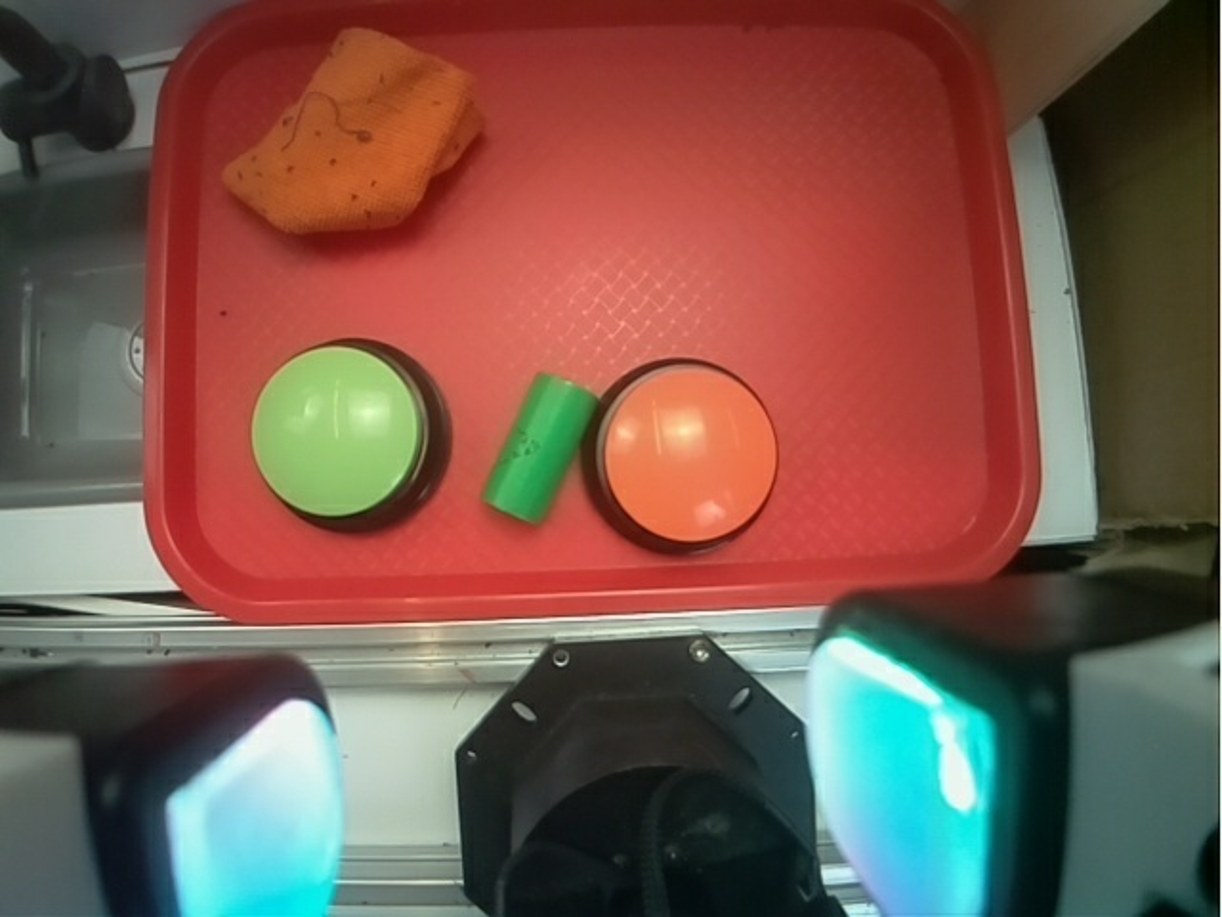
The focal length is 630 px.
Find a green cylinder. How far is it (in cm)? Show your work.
Location: (537, 446)
Edge pixels: (510, 514), (570, 382)
Size in pixels = √((570 - 510)² + (514 - 382)²) = 145 px
True size ≈ 6.0 cm
Depth = focal length · true size / size in pixels = 630 · 6.0 / 145 = 26.1 cm
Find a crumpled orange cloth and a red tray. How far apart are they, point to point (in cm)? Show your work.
Crumpled orange cloth: pixel (354, 132), depth ≈ 25.9 cm
Red tray: pixel (590, 79), depth ≈ 29.9 cm
Difference in the image plane ≈ 11.1 cm
Depth difference = 29.9 - 25.9 = 4.0 cm
Distance = √(difference in the image plane² + depth difference²) = √(11.1² + 4.0²) = 11.8 cm
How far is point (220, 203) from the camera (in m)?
0.292
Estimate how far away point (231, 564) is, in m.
0.283
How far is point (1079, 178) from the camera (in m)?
0.295
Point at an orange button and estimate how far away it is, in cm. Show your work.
Location: (688, 453)
Edge pixels: (626, 390), (753, 517)
Size in pixels = √((753 - 626)² + (517 - 390)²) = 180 px
True size ≈ 7.3 cm
Depth = focal length · true size / size in pixels = 630 · 7.3 / 180 = 25.6 cm
